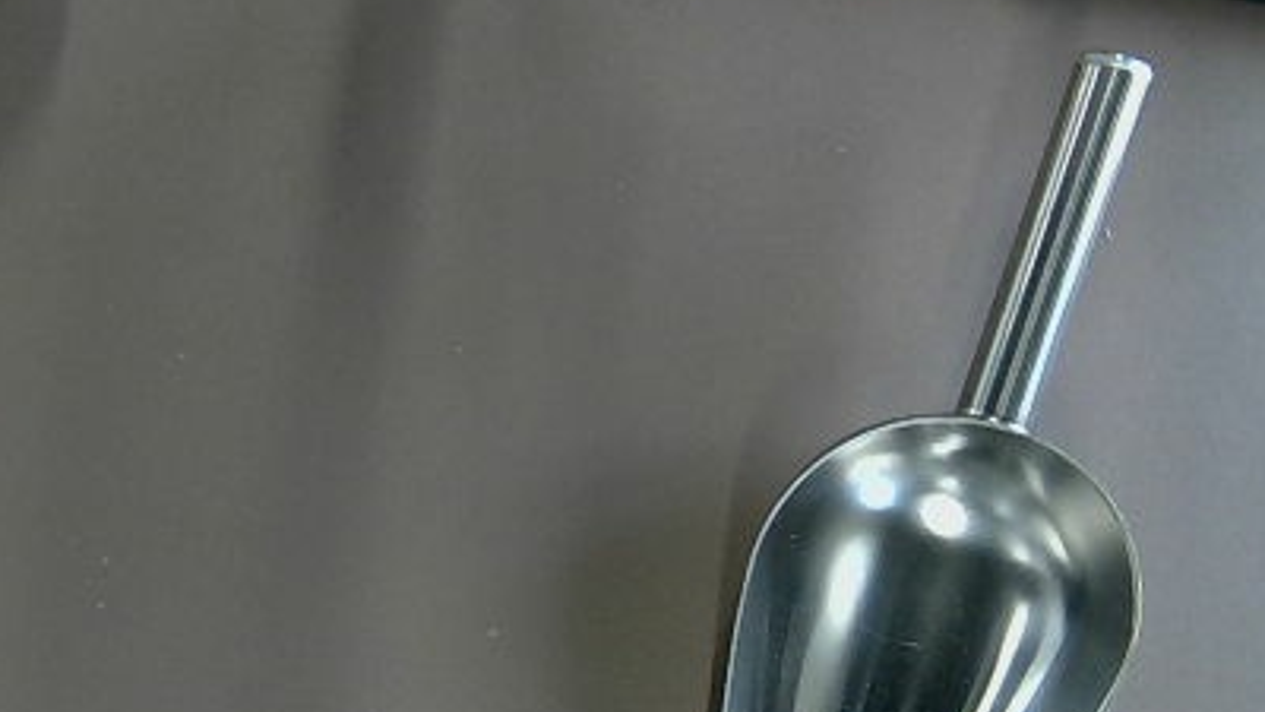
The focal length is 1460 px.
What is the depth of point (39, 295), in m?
0.398
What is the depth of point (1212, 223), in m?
0.409
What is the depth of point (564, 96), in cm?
40.6
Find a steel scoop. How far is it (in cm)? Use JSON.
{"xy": [940, 596], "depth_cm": 37.7}
